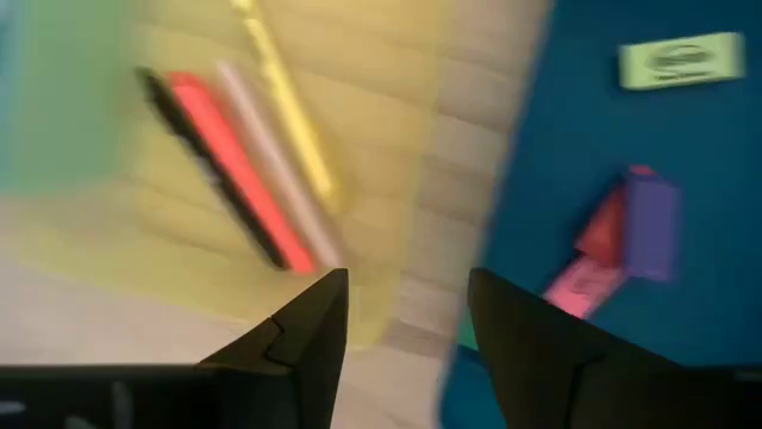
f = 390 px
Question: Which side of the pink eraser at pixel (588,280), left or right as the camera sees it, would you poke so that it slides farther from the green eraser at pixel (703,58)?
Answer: right

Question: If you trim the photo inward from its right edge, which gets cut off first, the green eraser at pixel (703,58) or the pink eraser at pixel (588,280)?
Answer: the green eraser

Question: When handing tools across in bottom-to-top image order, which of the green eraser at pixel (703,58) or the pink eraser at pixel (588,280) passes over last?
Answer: the green eraser

